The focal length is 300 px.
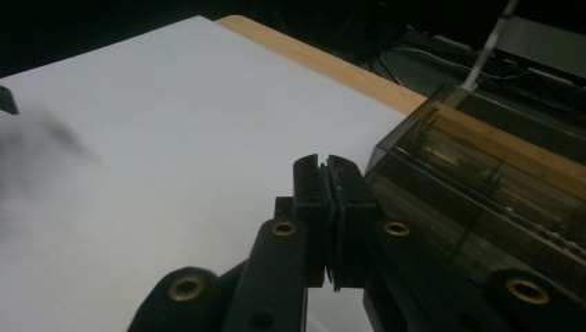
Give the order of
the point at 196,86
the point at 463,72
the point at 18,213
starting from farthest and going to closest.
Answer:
the point at 463,72
the point at 196,86
the point at 18,213

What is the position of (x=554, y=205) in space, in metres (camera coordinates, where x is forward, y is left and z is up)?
(0.271, -0.239, -0.036)

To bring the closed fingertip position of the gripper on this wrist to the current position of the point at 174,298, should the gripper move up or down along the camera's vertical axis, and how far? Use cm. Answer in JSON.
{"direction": "down", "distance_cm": 1.7}

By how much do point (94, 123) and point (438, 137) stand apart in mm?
414

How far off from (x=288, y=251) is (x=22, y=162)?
40.3 cm

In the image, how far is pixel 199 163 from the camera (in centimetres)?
34.4

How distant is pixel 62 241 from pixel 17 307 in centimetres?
5.7

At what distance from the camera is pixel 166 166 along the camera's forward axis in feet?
1.11

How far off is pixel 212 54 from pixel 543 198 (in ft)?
1.61

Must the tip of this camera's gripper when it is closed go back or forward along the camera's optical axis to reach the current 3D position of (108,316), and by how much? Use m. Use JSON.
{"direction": "forward", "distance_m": 0.120}

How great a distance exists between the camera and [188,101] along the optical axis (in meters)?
0.42

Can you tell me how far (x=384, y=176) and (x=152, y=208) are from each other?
225 millimetres

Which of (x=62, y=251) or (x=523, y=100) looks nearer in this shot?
(x=62, y=251)

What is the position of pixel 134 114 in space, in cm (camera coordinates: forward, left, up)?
(39.9, 21.0, 6.9)

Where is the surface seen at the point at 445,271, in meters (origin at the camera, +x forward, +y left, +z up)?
(0.057, -0.029, -0.020)

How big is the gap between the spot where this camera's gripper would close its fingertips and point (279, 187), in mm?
216

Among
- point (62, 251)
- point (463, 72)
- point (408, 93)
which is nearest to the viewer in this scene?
point (62, 251)

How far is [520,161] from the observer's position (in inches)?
11.07

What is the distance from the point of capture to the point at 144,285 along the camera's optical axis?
0.819 ft

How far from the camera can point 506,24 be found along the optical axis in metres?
1.33

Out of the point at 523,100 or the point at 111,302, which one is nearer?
the point at 111,302

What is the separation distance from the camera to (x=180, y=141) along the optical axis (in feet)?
1.20

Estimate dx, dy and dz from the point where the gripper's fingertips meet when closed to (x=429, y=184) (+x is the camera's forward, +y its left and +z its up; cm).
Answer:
(10.6, -9.1, -0.7)

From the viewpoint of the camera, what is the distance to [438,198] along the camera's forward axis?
21.9cm

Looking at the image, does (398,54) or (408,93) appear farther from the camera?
(398,54)

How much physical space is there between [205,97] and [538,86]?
190.3 centimetres

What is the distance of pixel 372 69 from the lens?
167.7 cm
